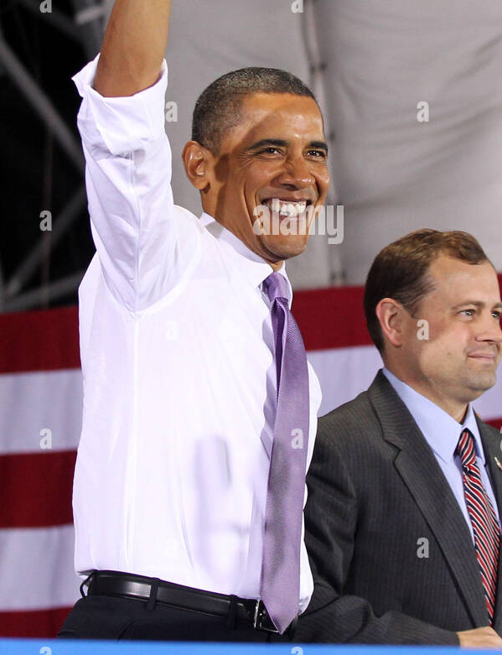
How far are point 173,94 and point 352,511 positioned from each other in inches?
235

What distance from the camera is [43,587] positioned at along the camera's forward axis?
30.6 ft

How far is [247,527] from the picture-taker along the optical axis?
346cm

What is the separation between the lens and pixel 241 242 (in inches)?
151

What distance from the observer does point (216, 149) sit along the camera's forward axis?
3922 mm

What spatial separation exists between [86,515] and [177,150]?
6287 mm

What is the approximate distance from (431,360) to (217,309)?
1.01 meters

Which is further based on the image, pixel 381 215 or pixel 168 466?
pixel 381 215

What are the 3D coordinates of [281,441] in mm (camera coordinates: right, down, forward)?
(41, 155, 3540)

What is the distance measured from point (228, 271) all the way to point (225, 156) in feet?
0.88

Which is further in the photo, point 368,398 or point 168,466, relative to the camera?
point 368,398

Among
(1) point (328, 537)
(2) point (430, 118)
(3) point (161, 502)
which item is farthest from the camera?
(2) point (430, 118)

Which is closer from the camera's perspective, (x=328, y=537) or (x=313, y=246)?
(x=328, y=537)

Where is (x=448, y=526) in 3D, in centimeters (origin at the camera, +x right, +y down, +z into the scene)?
(33, 33, 429)

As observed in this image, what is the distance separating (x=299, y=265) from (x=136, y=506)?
6472 mm

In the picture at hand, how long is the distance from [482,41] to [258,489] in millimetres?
6167

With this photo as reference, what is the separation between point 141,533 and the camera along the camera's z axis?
133 inches

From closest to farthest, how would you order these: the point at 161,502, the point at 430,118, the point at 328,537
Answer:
1. the point at 161,502
2. the point at 328,537
3. the point at 430,118

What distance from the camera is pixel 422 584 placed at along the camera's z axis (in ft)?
13.9

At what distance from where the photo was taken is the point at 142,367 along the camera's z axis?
3465 mm

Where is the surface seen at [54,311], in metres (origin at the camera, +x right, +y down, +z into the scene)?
(-0.73, -0.06, 9.65)

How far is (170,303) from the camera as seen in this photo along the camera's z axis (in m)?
3.53

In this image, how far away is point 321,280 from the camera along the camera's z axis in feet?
32.4
